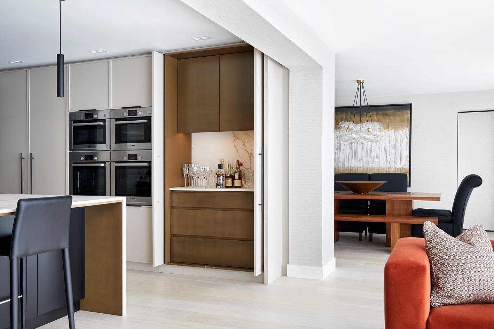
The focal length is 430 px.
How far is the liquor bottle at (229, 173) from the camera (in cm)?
452.0
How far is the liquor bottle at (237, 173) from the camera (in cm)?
456.6
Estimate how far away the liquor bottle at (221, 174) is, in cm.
457.4
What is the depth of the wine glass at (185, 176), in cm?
475.0
